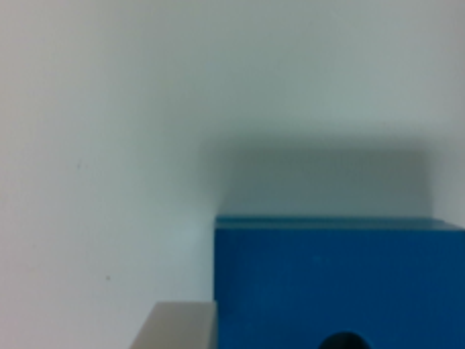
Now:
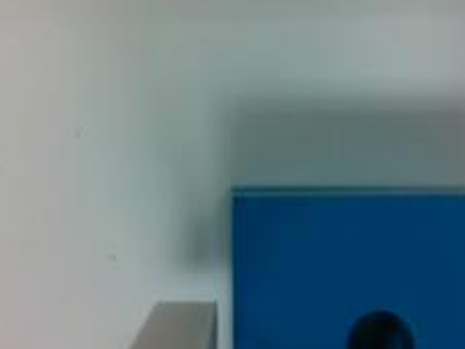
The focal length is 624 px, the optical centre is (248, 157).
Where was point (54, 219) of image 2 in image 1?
[55, 242]
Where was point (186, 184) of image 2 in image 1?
[175, 212]
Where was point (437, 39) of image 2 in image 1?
[403, 86]
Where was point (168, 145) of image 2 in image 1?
[159, 177]
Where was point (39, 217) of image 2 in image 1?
[43, 240]
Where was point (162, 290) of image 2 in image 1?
[151, 307]
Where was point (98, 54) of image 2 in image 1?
[99, 94]
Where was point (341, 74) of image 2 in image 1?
[316, 116]
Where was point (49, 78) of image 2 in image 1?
[54, 115]
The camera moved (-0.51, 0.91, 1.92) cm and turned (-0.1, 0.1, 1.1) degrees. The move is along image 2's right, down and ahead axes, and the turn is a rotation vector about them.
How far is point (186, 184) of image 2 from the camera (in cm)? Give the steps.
In image 1: (175, 212)
Lens distortion: small
Corrected for the turn = (175, 212) rotated by (0.1, -0.1, -1.1) degrees = (175, 212)
Disparity in y = 212 - 184 = 28 px
Pixels from centre = 212 - 157 = 55 px
Depth = (focal length × move down - pixels from centre × move ahead) / disparity = (624 × 0.91 - 55 × 1.92) / 28 = (567.84 - 105.6) / 28 = 462.24 / 28 = 16.5 cm
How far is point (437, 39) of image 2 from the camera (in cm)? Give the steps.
In image 1: (403, 86)
Lens distortion: small
Corrected for the turn = (403, 86) rotated by (0.1, -0.1, -1.1) degrees = (400, 82)
Disparity in y = 82 - 39 = 43 px
Pixels from centre = 82 - 157 = -75 px
Depth = (focal length × move down - pixels from centre × move ahead) / disparity = (624 × 0.91 - (-75) × 1.92) / 43 = (567.84 - (-144)) / 43 = 711.84 / 43 = 16.6 cm
